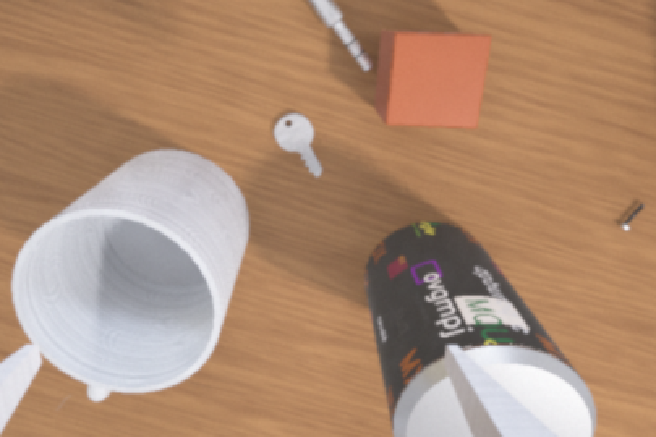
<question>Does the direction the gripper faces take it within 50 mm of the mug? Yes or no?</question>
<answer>no</answer>
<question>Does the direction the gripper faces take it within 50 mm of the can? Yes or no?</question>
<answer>no</answer>
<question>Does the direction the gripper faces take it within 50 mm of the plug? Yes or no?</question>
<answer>no</answer>
